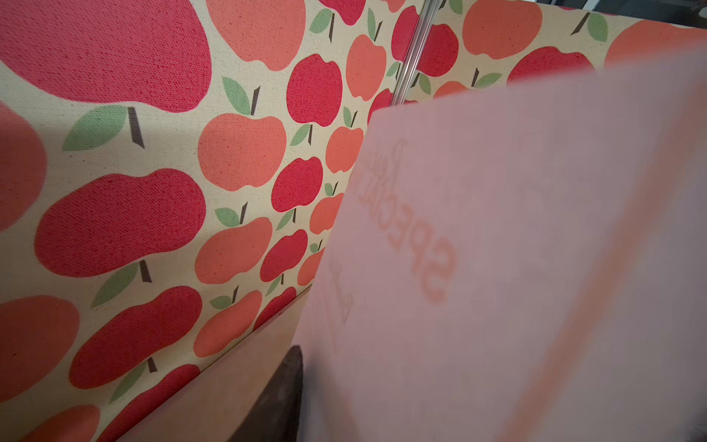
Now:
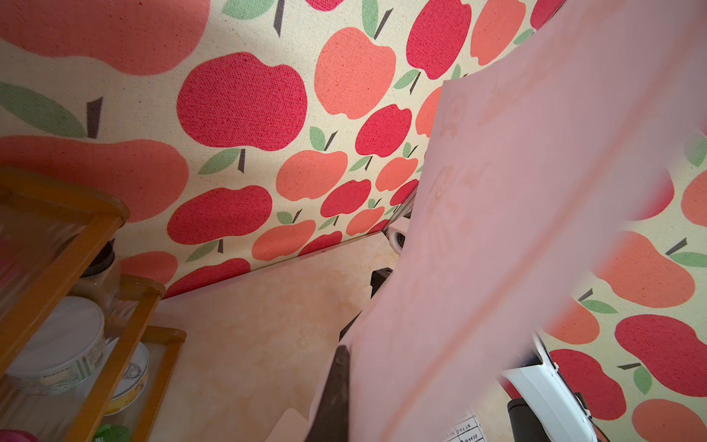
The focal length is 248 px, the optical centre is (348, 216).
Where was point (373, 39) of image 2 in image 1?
[251, 115]
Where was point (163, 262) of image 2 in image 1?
[78, 418]
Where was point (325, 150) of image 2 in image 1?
[241, 223]
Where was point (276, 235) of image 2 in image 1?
[218, 323]
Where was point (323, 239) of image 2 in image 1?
[276, 302]
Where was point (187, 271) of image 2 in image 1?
[116, 412]
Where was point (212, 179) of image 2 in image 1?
[114, 305]
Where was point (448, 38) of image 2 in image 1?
[326, 91]
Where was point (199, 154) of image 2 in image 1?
[85, 287]
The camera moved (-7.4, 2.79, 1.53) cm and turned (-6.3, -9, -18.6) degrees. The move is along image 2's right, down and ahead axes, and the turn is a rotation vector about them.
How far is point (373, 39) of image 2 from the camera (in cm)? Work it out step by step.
Same point in image 1: (251, 115)
Lens distortion: small, but non-square pixels can throw off triangulation
Depth by eye ≈ 40.1 cm
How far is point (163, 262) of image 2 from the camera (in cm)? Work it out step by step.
Same point in image 1: (78, 418)
Lens distortion: small, but non-square pixels can throw off triangulation
Depth by eye ≈ 44.1 cm
